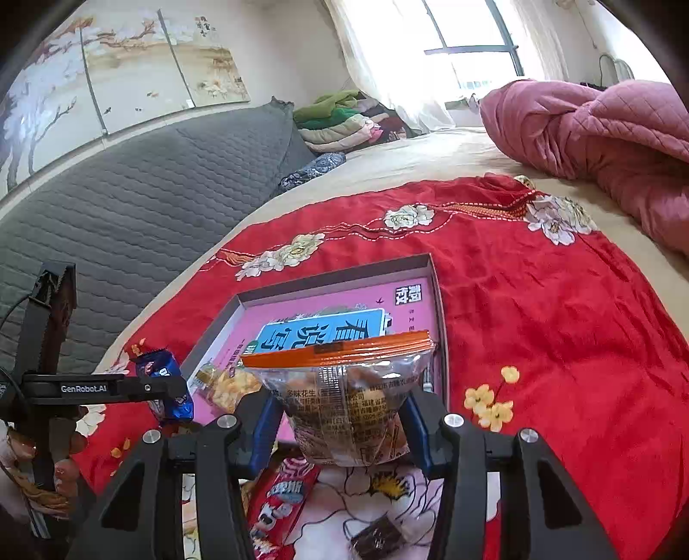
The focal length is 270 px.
extra depth of pixel (131, 286) over pixel (476, 195) - 0.212 meters
Euclidean distance pixel (131, 286) to pixel (476, 195) - 0.904 meters
how much farther pixel (487, 279) is than pixel (508, 414) - 0.102 meters
3D dist pixel (189, 371) to pixel (342, 233) - 0.358 meters
depth to pixel (342, 233) - 0.493 meters
pixel (189, 371) vs pixel (148, 328) closest - pixel (189, 371)
